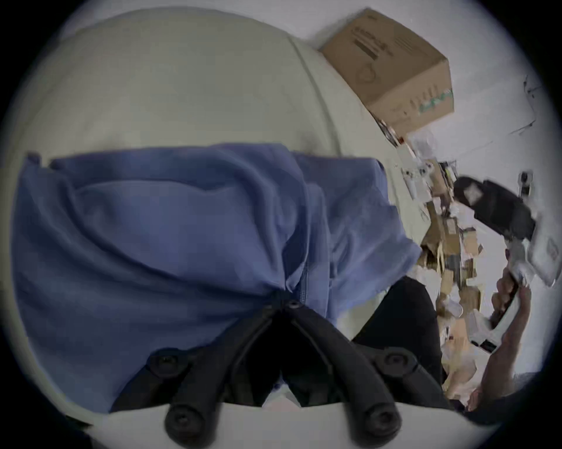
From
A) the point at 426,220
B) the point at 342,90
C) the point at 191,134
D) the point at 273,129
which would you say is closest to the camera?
the point at 191,134

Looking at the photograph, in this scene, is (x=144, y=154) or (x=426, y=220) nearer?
(x=144, y=154)

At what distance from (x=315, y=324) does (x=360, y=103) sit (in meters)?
0.741

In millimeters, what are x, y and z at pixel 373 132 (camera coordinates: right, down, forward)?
(286, -290, 416)

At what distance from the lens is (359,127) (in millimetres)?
339

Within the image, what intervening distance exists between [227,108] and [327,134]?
153mm

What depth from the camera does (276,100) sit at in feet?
0.593

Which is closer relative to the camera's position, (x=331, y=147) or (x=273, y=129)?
(x=273, y=129)

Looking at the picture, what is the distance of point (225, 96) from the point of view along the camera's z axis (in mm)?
137

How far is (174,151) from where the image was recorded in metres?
0.100

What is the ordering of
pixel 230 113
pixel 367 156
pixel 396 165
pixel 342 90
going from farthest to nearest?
1. pixel 396 165
2. pixel 342 90
3. pixel 367 156
4. pixel 230 113

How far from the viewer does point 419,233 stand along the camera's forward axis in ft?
1.560

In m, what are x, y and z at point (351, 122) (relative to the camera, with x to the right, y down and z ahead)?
(0.164, -0.239, 0.317)

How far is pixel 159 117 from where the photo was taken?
0.309 feet

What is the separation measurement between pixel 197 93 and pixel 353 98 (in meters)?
0.580

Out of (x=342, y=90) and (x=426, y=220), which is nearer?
(x=342, y=90)

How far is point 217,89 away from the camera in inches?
5.24

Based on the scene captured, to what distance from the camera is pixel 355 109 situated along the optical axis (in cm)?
39.5

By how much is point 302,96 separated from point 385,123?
76.0cm

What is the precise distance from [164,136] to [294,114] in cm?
16.6

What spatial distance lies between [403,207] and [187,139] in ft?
1.625

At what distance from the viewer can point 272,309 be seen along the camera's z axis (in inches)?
3.42

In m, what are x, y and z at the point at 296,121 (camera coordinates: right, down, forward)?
(0.019, -0.134, 0.188)
